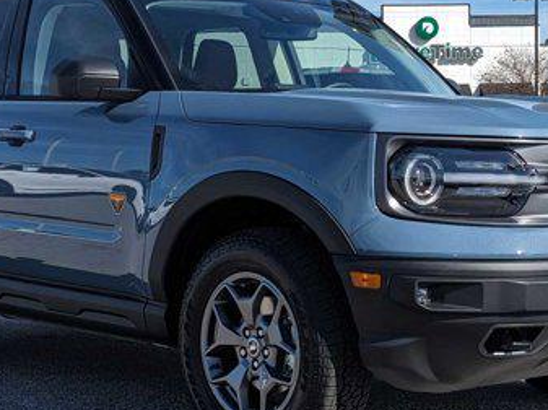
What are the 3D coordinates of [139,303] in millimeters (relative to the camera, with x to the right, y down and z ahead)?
(-521, 380, 4796)

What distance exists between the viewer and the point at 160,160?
4.68m

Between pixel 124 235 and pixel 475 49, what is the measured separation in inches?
2983

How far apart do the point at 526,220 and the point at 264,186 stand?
0.89 m

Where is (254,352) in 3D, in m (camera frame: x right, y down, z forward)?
(-0.07, 0.52, 4.40)

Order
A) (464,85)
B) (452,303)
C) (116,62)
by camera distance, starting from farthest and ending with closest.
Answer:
(464,85) → (116,62) → (452,303)

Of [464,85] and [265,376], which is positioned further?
[464,85]

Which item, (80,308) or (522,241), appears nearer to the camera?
(522,241)

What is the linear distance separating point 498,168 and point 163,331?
1.49 meters

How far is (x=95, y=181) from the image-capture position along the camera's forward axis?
4.91 meters

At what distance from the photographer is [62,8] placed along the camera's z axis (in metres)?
5.48

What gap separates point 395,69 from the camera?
217 inches

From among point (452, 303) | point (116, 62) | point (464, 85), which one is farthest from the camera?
point (464, 85)

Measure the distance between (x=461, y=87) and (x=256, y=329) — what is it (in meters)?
2.04

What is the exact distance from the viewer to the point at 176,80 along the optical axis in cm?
485

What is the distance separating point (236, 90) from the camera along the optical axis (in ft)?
15.9

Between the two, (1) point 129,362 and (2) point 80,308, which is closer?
(2) point 80,308

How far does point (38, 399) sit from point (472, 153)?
2469 millimetres

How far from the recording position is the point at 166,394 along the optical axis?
5564 mm

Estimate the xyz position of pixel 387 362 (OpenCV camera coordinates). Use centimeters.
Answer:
(36, 50, 398)

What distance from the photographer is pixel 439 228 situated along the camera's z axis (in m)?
3.93

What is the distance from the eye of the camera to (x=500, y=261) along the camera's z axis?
3918 millimetres

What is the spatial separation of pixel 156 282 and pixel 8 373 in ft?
5.79
